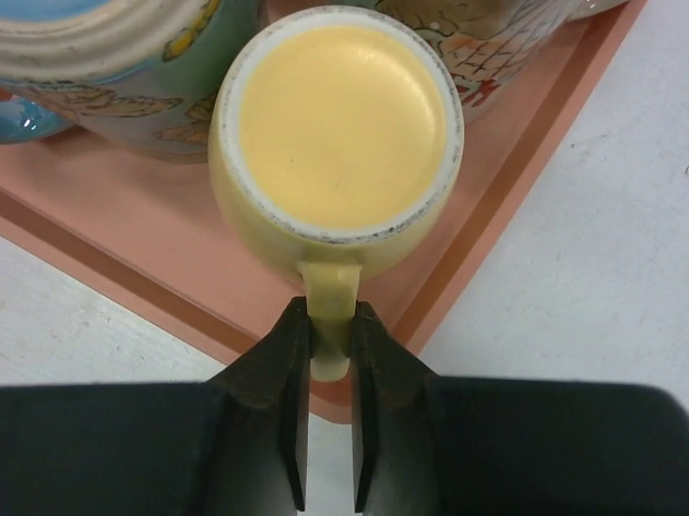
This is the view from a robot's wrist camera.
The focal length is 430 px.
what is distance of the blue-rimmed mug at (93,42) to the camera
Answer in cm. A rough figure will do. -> The depth is 9 centimetres.
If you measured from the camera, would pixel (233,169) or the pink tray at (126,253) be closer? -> Pixel (233,169), by the look of it.
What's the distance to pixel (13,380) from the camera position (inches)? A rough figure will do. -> Close to 8 inches.
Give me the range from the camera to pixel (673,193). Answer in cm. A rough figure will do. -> 23 centimetres from the camera.
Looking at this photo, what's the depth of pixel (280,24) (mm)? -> About 101 millimetres.
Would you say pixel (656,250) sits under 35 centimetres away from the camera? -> yes
